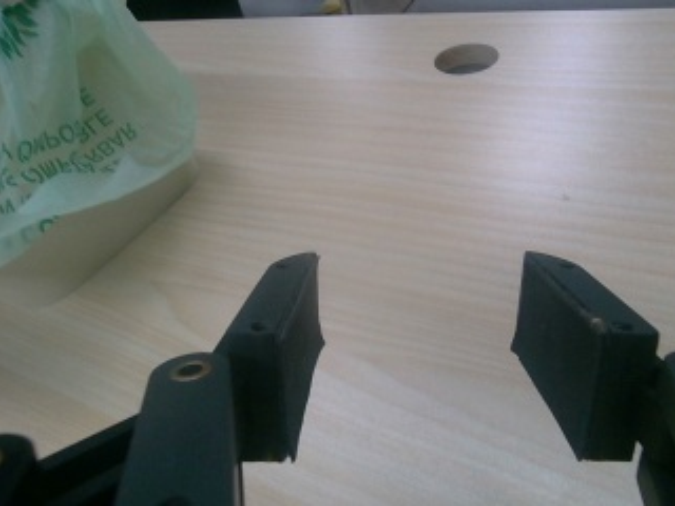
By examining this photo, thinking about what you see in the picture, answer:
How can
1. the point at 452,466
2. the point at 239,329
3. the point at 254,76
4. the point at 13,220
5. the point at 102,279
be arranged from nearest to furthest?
the point at 239,329
the point at 452,466
the point at 13,220
the point at 102,279
the point at 254,76

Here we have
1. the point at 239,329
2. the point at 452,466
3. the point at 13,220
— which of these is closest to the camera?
the point at 239,329

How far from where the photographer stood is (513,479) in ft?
0.515

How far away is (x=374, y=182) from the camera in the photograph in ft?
0.934

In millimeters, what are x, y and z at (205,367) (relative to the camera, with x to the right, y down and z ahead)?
(-19, 17, 69)

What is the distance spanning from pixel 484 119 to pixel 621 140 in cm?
8.5

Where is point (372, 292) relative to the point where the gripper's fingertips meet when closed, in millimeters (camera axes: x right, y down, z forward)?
(-1, 11, 118)

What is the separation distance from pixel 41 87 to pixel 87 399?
14.5 centimetres

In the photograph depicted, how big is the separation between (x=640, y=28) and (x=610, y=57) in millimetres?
49

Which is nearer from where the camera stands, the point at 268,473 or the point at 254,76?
the point at 268,473

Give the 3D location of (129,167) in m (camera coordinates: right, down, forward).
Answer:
(-0.106, -0.044, 0.245)

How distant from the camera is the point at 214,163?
1.125ft

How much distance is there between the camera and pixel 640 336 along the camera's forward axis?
0.066 metres

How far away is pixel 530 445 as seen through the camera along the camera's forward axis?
6.40 inches

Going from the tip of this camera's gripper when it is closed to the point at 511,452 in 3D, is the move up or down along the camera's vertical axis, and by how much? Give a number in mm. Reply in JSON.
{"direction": "down", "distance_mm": 65}

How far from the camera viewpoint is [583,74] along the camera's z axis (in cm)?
30.7

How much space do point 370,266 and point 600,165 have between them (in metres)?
0.143

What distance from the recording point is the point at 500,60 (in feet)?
1.132

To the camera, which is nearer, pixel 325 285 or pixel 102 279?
pixel 325 285

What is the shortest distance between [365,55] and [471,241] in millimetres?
242

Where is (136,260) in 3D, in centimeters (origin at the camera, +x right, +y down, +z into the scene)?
(-12.2, 0.5, 29.1)

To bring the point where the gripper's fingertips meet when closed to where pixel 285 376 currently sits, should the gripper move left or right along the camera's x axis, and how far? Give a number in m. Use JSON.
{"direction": "left", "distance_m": 0.027}

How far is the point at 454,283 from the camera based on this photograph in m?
0.219

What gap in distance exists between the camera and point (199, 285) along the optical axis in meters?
0.263

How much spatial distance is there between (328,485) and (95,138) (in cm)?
20.3

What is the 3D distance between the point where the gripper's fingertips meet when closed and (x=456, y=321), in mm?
103

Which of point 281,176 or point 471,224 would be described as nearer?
point 471,224
